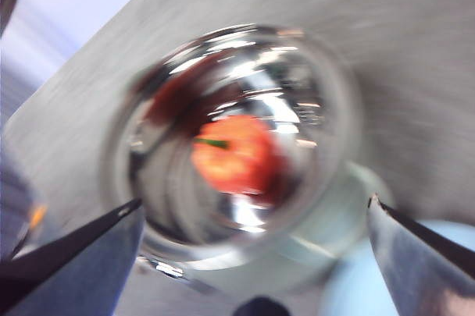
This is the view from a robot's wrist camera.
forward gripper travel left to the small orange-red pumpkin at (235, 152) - 17.4 centimetres
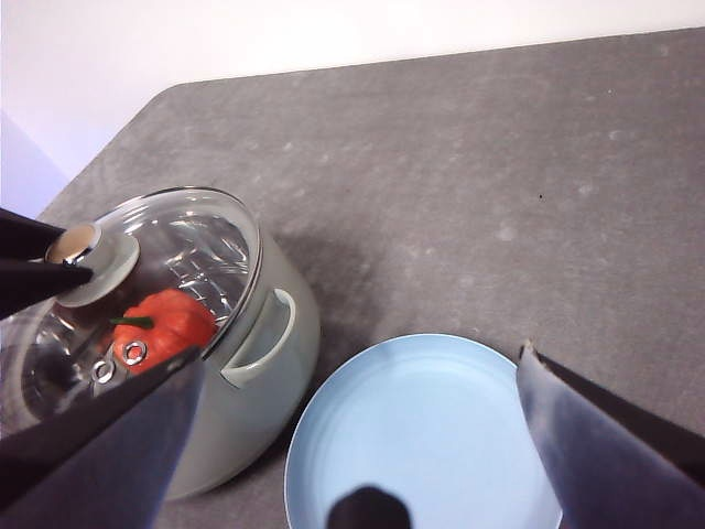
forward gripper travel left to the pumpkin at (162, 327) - 23.7 centimetres
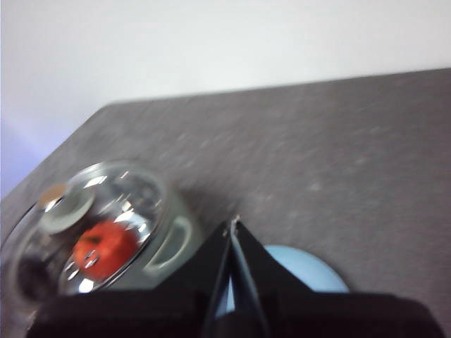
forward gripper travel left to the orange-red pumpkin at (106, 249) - 22.6 centimetres
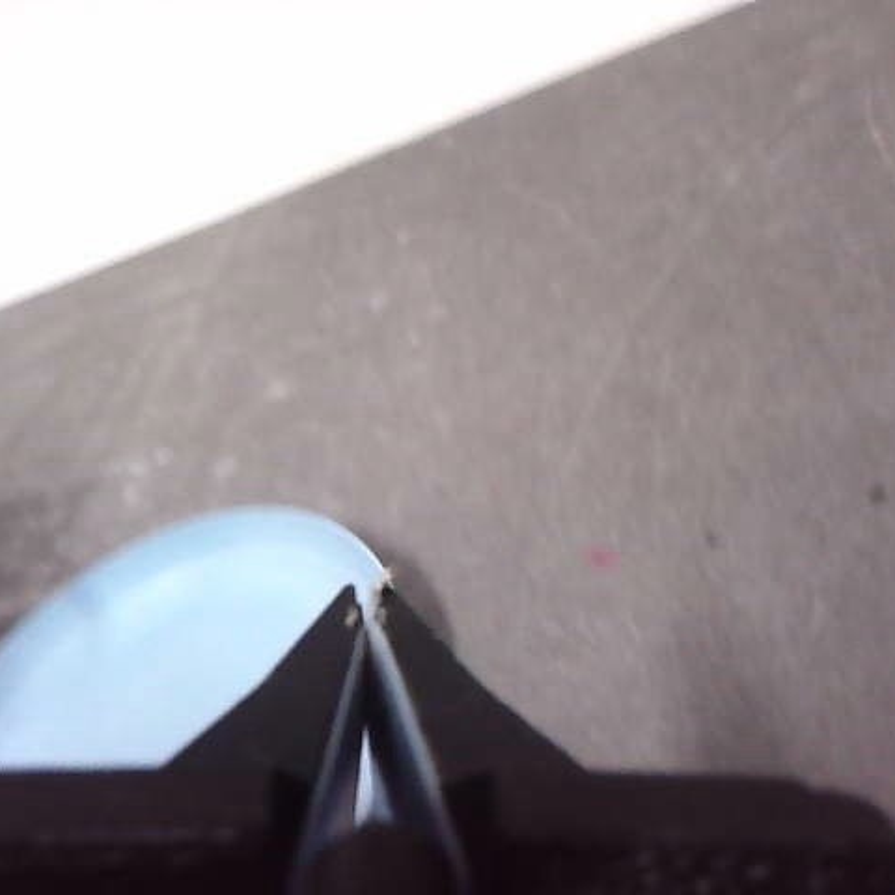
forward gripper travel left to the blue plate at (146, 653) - 18.3 centimetres
